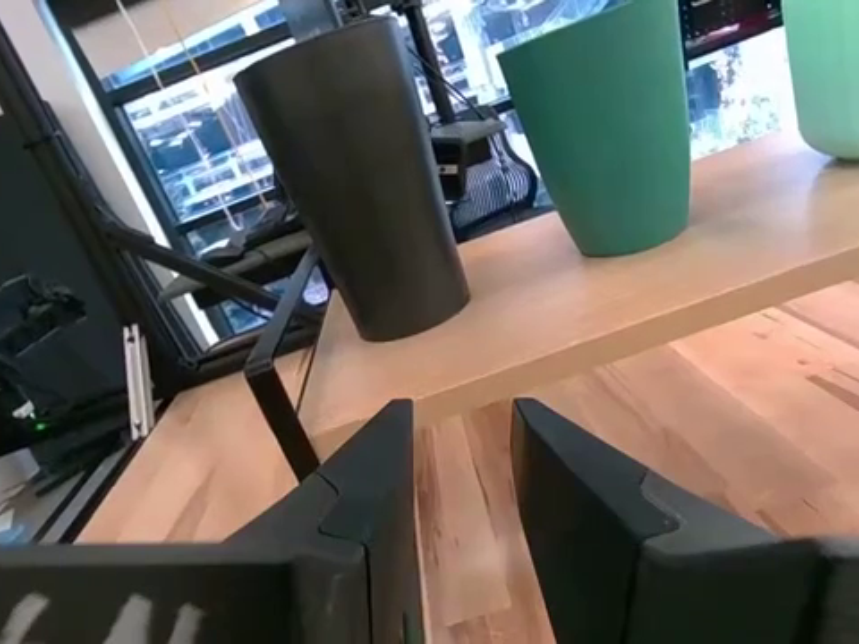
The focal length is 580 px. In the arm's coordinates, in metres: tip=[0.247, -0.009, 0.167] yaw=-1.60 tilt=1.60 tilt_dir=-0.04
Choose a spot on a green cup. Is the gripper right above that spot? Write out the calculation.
Green cup: pixel (595, 77)
Going straight down, the gripper lands: below the picture
Error right in the picture ≈ 0.080 m
Error up in the picture ≈ 0.154 m
Picture right, in the arm's axes = (cos(yaw), sin(yaw)) = (cos(-1.60), sin(-1.60)) = (-0.029, -1.000)
Picture up, in the arm's axes = (-sin(yaw), cos(yaw)) = (1.000, -0.029)
Move = error right × picture right + error up × picture up = 0.080 × (-0.029, -1.000) + 0.154 × (1.000, -0.029) = (0.152, -0.084) m
Goal = tip + move = (0.247, -0.009) + (0.152, -0.084) = (0.399, -0.093) m
Length of the move = √(0.152² + (-0.084)²) = 0.174 m
Lined up (within 0.02 m)? 0.174 ≥ 0.02, so no
